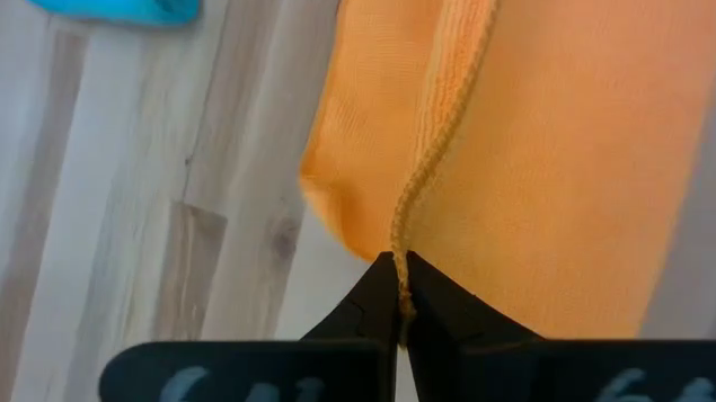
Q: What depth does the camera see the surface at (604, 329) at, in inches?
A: ~5.7 inches.
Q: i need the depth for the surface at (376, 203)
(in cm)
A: ~17.6 centimeters.
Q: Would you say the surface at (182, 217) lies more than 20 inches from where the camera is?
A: No.
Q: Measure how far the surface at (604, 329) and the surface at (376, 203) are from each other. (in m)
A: ~0.109 meters.
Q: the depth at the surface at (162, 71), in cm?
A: ~22.1 centimeters.
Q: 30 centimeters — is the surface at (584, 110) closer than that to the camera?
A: Yes.
